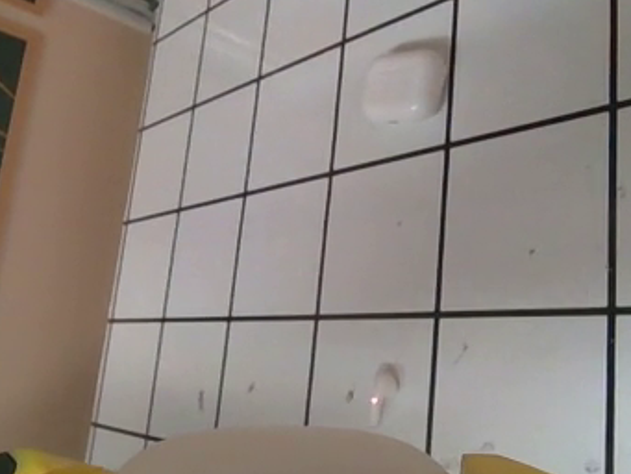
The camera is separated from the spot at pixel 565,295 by thirty-six centimetres.
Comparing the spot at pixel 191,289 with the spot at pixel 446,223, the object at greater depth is the spot at pixel 191,289.
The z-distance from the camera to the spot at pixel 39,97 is seventy-seven centimetres.
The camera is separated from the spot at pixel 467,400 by thirty-nine centimetres.
